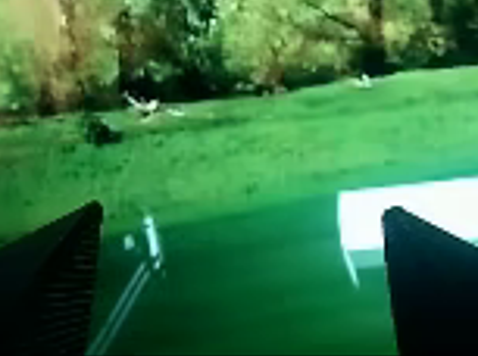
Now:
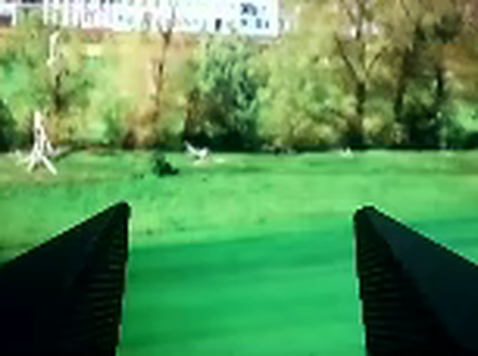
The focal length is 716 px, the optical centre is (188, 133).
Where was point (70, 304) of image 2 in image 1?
on the gripper
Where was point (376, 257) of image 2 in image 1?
on the gripper
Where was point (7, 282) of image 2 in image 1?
on the gripper
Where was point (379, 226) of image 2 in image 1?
on the gripper
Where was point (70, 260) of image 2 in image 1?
on the gripper
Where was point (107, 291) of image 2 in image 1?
on the gripper
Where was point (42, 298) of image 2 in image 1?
on the gripper
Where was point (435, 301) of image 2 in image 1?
on the gripper
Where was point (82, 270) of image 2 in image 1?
on the gripper
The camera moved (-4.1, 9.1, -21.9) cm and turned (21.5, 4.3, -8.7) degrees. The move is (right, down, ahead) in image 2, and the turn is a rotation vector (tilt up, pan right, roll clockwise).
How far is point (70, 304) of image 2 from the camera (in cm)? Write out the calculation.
Same point in image 1: it moves with the camera, so can't triangulate
Estimated depth ≈ 12.0 cm
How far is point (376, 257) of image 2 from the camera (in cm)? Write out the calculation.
Same point in image 1: it moves with the camera, so can't triangulate
Estimated depth ≈ 14.4 cm
